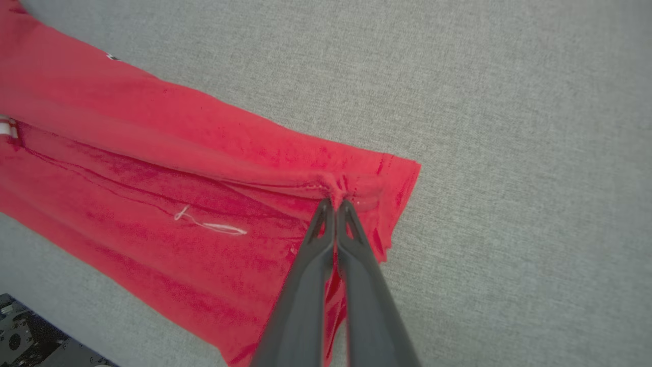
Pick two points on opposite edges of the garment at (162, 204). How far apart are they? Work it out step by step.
Actual size ≈ 13.7 cm
Edges: (128, 289), (207, 94)
Size in pixels = √((207 − 128)² + (289 − 94)²) = 210 px
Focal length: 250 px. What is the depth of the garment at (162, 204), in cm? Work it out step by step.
Distance from the camera = focal length × actual size / size in pixels = 250 × 13.7 / 210 = 16.3 cm
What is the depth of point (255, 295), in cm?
14.3
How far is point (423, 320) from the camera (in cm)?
13.7
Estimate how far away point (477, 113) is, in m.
0.156
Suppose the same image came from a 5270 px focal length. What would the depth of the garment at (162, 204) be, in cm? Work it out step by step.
Distance from the camera = focal length × actual size / size in pixels = 5270 × 13.7 / 210 = 343.8 cm
